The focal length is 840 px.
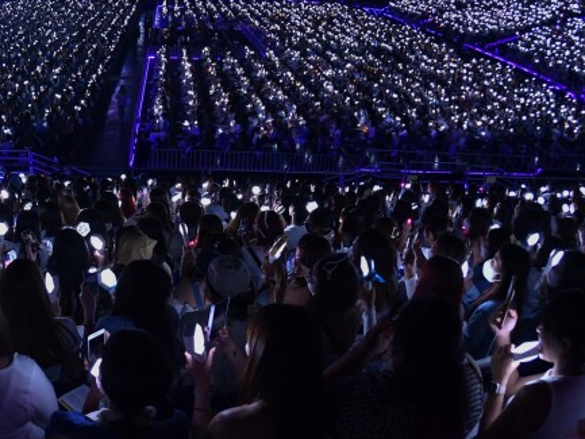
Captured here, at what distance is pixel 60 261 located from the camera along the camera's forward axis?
590 cm

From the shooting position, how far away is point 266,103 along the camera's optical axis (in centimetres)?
2760

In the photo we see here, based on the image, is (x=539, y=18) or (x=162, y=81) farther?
(x=539, y=18)

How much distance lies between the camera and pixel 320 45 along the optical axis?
39835mm

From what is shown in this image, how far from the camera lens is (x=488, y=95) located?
28675 millimetres

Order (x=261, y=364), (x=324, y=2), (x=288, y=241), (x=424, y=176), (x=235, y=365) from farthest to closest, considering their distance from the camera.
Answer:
(x=324, y=2), (x=424, y=176), (x=288, y=241), (x=235, y=365), (x=261, y=364)

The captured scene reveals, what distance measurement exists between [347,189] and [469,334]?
35.2 feet

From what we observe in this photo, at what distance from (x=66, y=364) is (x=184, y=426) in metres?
1.17

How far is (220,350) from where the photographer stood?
157 inches

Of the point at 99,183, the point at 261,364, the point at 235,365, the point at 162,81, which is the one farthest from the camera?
the point at 162,81

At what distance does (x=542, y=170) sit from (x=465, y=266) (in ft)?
49.0

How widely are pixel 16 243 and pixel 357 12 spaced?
4727cm

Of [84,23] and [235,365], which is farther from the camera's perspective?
[84,23]

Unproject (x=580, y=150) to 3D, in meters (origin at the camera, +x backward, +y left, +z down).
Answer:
(-22.91, -7.27, -1.81)

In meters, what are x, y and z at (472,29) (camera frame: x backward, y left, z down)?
(-45.21, -9.20, -9.94)

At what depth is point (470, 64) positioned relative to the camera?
36.2m

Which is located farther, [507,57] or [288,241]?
[507,57]

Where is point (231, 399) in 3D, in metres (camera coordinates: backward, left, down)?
(-4.12, 0.30, 0.86)

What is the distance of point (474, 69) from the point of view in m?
34.6

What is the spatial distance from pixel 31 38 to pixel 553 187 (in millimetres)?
28039

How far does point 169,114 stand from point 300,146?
199 inches

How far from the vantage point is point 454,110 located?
26759 mm

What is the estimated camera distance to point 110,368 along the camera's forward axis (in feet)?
8.98
